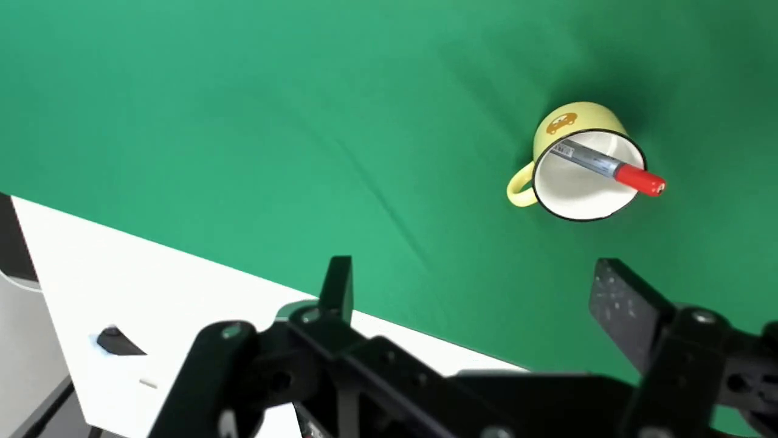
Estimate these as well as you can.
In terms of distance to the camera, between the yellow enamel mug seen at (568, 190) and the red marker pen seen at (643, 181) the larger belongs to the yellow enamel mug.
